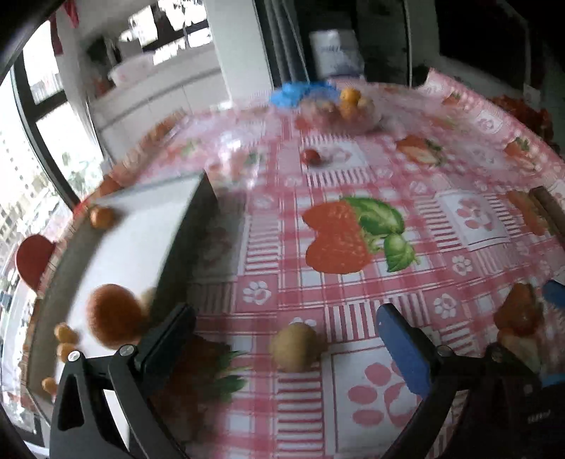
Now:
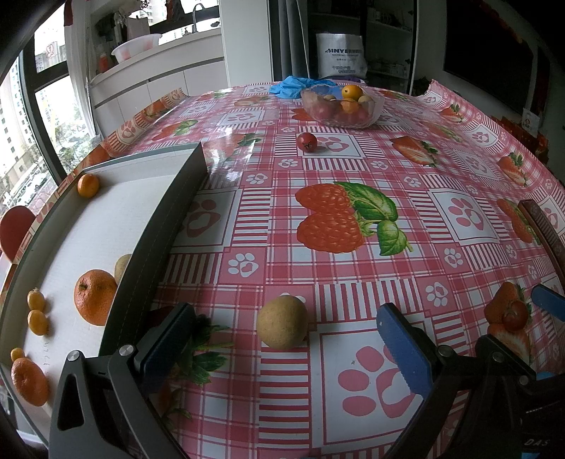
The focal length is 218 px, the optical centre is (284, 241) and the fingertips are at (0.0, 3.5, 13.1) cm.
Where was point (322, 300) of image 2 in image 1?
[332, 322]
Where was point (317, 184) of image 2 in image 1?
[323, 202]
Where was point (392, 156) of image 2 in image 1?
[397, 160]
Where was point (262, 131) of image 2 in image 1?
[265, 148]
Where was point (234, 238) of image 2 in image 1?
[246, 266]
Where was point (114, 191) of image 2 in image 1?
[127, 222]
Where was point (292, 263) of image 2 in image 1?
[303, 287]
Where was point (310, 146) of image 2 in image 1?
[314, 160]
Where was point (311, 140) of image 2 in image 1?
[314, 155]
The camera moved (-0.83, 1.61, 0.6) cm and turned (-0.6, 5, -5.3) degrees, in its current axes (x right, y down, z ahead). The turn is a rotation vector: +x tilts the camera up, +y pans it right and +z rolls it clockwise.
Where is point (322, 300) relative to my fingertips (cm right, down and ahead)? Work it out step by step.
Same point in image 1: (332, 322)
Lens distortion: too large to triangulate
Estimated depth ≈ 12.1 cm
Right of the camera ≈ 2.2 cm
Down from the camera ≈ 3.4 cm
Offset = (right, down, depth) - fingertips = (2.2, 3.4, 12.1) - (0.0, 3.5, 13.1) = (2.2, -0.1, -1.0) cm
If I closed now, would that point be between the fingertips? maybe
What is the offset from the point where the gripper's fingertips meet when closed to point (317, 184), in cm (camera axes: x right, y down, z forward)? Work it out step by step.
Same point in image 1: (323, 202)
Lens distortion: small
With the camera's turn undone = (323, 202) rotated by (0.6, -5, 5.3) degrees = (307, 203)
Parallax in y = 203 - 184 = 19 px
Pixels from centre = 203 - 241 = -38 px
Depth = (focal length * move down - pixels from centre * move ahead) / parallax = (218 * 1.61 - (-38) * 0.6) / 19 = (350.98 - (-22.8)) / 19 = 373.78 / 19 = 19.7 cm
Right of the camera ≈ 3.1 cm
Down from the camera ≈ -5.3 cm
Offset = (right, down, depth) - fingertips = (3.1, -5.3, 19.7) - (0.0, 3.5, 13.1) = (3.1, -8.8, 6.6) cm
If I closed now, would that point be between the fingertips? no
